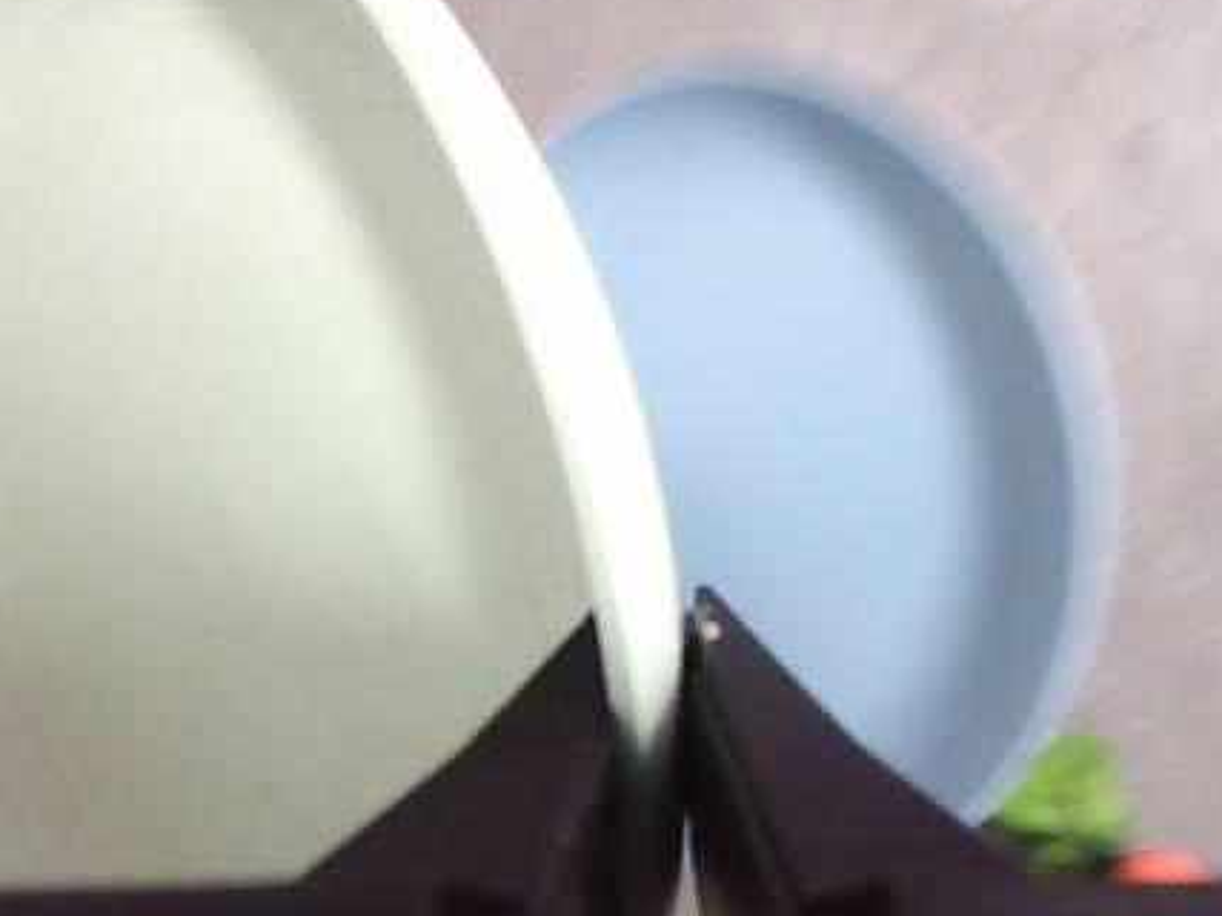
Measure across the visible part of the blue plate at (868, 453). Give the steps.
Real size ≈ 17.4 cm
Edge pixels: (759, 62), (994, 804)
Size in pixels = √((994 − 759)² + (804 − 62)²) = 778 px
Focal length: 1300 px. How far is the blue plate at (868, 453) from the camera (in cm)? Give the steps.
Distance from the camera = focal length × real size ÷ size in pixels = 1300 × 17.4 ÷ 778 = 29.1 cm
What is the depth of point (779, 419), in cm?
32.7
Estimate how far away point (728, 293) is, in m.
0.334
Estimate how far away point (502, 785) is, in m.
0.091
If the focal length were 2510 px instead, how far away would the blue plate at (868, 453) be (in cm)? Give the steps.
Distance from the camera = focal length × real size ÷ size in pixels = 2510 × 17.4 ÷ 778 = 56.1 cm
